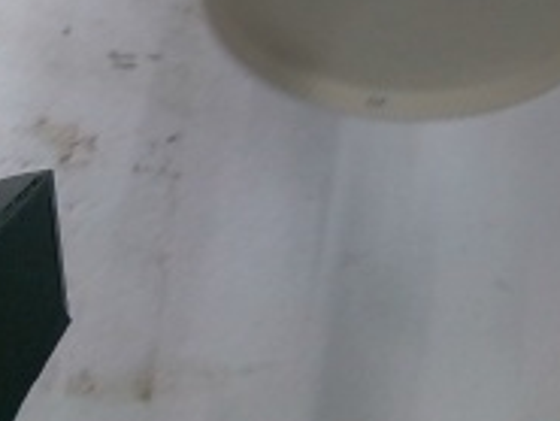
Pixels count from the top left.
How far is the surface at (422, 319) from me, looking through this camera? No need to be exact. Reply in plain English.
The surface at (422, 319) lies at roughly 0.18 meters from the camera.
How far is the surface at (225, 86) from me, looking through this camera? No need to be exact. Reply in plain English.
The surface at (225, 86) lies at roughly 0.20 meters from the camera.
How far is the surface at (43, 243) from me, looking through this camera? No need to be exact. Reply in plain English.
The surface at (43, 243) lies at roughly 0.10 meters from the camera.
